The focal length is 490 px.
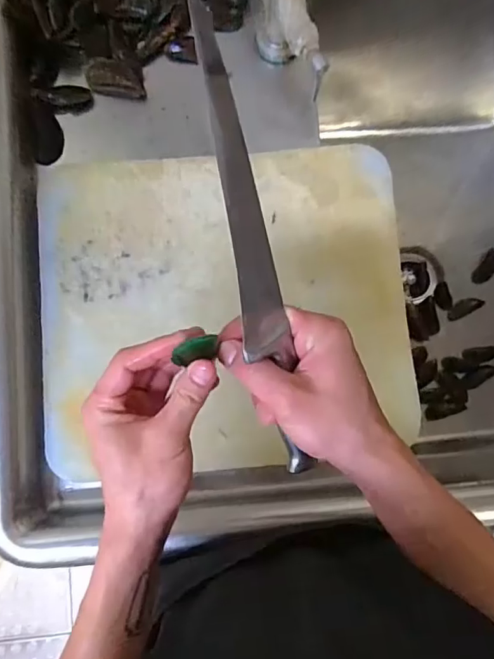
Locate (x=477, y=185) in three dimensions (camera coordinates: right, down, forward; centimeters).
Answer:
(45.0, -28.0, 96.7)

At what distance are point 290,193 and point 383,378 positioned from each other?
0.749ft

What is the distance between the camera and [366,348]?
0.534 m

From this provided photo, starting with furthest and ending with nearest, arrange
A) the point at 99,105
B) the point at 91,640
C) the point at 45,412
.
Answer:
the point at 99,105
the point at 45,412
the point at 91,640

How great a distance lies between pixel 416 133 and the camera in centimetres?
97.1

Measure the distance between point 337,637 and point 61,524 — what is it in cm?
34.3

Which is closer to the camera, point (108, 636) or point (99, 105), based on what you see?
point (108, 636)

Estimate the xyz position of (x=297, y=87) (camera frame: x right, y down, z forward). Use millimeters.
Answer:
(62, -299, 618)

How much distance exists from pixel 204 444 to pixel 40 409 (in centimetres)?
17.4

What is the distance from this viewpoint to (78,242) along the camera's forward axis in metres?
0.538

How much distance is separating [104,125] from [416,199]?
635mm

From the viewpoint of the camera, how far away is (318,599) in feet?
1.005

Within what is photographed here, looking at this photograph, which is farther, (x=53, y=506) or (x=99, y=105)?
(x=99, y=105)

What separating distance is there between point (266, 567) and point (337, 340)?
0.586ft

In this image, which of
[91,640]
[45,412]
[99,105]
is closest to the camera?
[91,640]

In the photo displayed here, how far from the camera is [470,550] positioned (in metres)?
0.317

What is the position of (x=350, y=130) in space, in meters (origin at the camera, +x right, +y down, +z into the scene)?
(0.203, -0.391, 0.977)

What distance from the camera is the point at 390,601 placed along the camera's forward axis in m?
0.298

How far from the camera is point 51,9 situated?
55.2cm

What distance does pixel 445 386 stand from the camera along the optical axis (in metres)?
0.881

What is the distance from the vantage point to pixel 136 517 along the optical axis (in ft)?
1.040

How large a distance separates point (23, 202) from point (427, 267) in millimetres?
698
